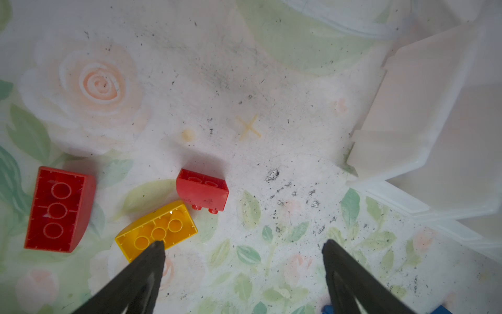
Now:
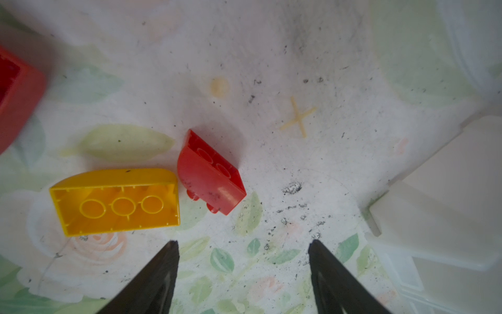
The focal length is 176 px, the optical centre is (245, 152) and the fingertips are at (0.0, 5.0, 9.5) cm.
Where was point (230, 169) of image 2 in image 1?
[218, 181]
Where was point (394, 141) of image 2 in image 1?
[332, 105]
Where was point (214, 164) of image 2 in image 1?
[203, 182]
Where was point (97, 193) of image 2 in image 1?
[141, 231]
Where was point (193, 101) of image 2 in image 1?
[176, 150]
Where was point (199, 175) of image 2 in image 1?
[193, 191]
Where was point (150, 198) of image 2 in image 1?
[172, 221]
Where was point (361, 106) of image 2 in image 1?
[289, 96]
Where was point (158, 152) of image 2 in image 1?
[168, 192]
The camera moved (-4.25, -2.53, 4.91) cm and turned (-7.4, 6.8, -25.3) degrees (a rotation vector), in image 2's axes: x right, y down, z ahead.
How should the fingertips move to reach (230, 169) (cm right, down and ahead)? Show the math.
Match in image 1: (218, 181)
Lens distortion: small
With the camera's turn undone = (218, 181) rotated by (7.4, -6.8, 25.3) degrees = (192, 140)
Shift in x = 192 - 230 = -38 px
Pixels from centre = 192 - 245 = -53 px
Depth = (focal length * move right - pixels from centre * move ahead) / shift = (176 * (-4.25) - (-53) * 4.91) / (-38) = (-748 - (-260.23)) / (-38) = -487.77 / (-38) = 12.8 cm
Right of the camera = (x - centre x) * depth / focal length = (230 - 245) * 12.8 / 176 = -1.1 cm
Down from the camera = (y - centre y) * depth / focal length = (169 - 152) * 12.8 / 176 = 1.2 cm
Offset = (right, down, depth) - fingertips = (-1.1, 1.2, 12.8) - (0.0, 5.0, 9.5) = (-1.1, -3.8, 3.3) cm
Between the fingers? no
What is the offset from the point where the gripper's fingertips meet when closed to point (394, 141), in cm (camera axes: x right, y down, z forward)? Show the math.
Match in image 1: (332, 105)
Lens distortion: small
With the camera's turn undone = (332, 105) rotated by (7.4, -6.8, 25.3) degrees = (326, 121)
Shift in x = 326 - 394 = -68 px
Pixels from centre = 326 - 245 = 81 px
Depth = (focal length * move right - pixels from centre * move ahead) / shift = (176 * (-4.25) - 81 * 4.91) / (-68) = (-748 - 397.71) / (-68) = -1145.71 / (-68) = 16.8 cm
Right of the camera = (x - centre x) * depth / focal length = (394 - 245) * 16.8 / 176 = 14.2 cm
Down from the camera = (y - centre y) * depth / focal length = (141 - 152) * 16.8 / 176 = -1.1 cm
Offset = (right, down, depth) - fingertips = (14.2, -1.1, 16.8) - (0.0, 5.0, 9.5) = (14.2, -6.1, 7.3) cm
Between the fingers? no
